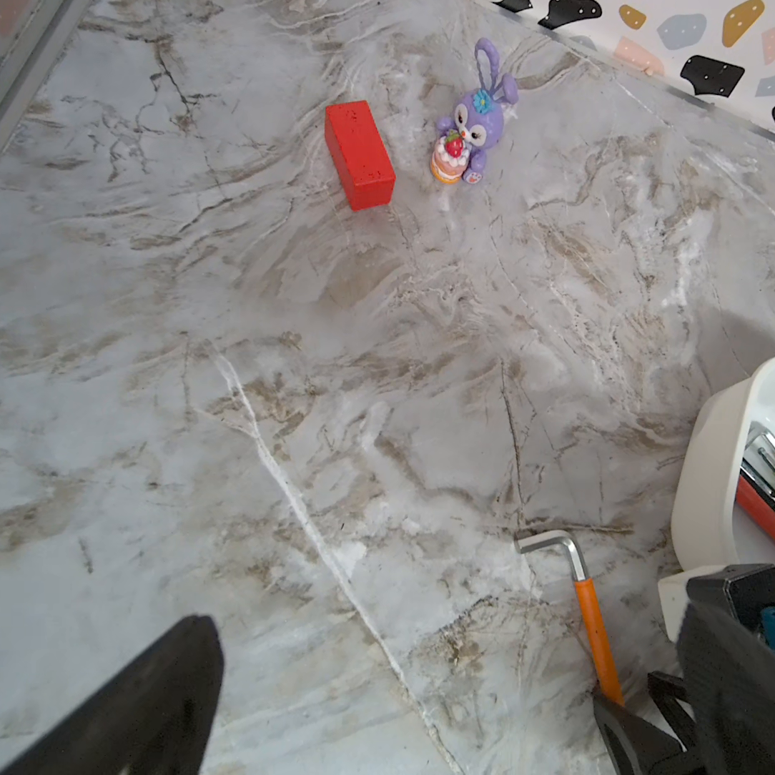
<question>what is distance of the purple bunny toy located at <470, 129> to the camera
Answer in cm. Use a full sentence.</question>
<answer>The purple bunny toy located at <470, 129> lies at roughly 32.2 cm from the camera.</answer>
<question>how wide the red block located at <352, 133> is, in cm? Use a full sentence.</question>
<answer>A grasp on the red block located at <352, 133> requires a jaw opening of about 3.4 cm.</answer>
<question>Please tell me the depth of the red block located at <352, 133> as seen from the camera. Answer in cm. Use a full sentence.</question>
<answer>In camera coordinates, the red block located at <352, 133> has a depth of 31.2 cm.</answer>
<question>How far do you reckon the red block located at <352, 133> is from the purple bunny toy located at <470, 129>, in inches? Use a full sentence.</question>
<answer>The estimated distance from the purple bunny toy located at <470, 129> to the red block located at <352, 133> is 3.1 in.</answer>
